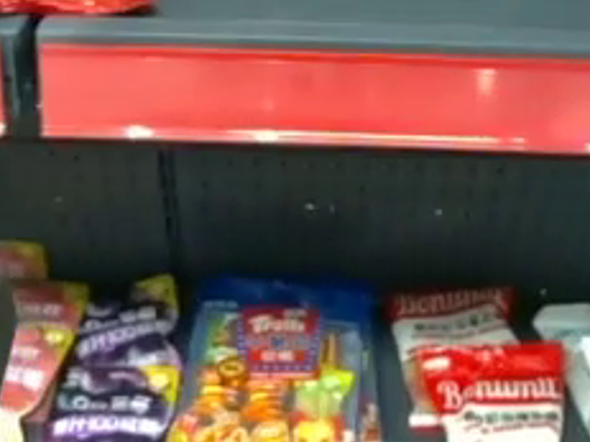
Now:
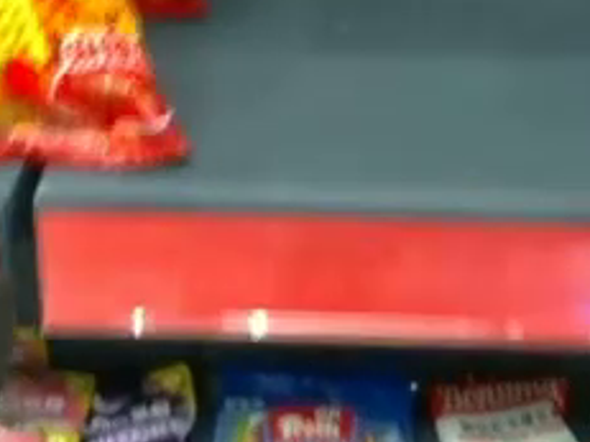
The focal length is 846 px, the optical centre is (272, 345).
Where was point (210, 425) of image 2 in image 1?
[190, 324]
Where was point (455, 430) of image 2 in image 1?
[409, 330]
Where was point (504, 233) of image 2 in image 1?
[393, 57]
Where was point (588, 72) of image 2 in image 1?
out of view
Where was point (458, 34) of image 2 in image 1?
out of view
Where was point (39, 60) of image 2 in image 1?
out of view
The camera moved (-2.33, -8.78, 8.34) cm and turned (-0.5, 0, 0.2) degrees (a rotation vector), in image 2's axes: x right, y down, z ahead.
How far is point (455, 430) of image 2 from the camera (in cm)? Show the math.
Same point in image 1: (409, 330)
Lens distortion: small
Without the rotation = (409, 330) rotated by (0.5, 0, -0.2) degrees = (409, 322)
Shift in y = 322 - 430 = -108 px
Pixels from centre = 322 - 345 = -23 px
Depth = (focal length · move down - pixels from centre · move ahead) / shift = (846 · (-8.78) - (-23) · 8.34) / (-108) = (-7427.88 - (-191.82)) / (-108) = -7236.06 / (-108) = 67.0 cm
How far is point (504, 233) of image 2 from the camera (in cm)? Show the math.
Same point in image 1: (393, 57)
Lens distortion: small
Without the rotation = (393, 57) rotated by (0.5, 0, -0.2) degrees = (392, 48)
Shift in y = 48 - 233 = -185 px
Pixels from centre = 48 - 345 = -297 px
Depth = (focal length · move down - pixels from centre · move ahead) / shift = (846 · (-8.78) - (-297) · 8.34) / (-185) = (-7427.88 - (-2476.98)) / (-185) = -4950.9 / (-185) = 26.8 cm
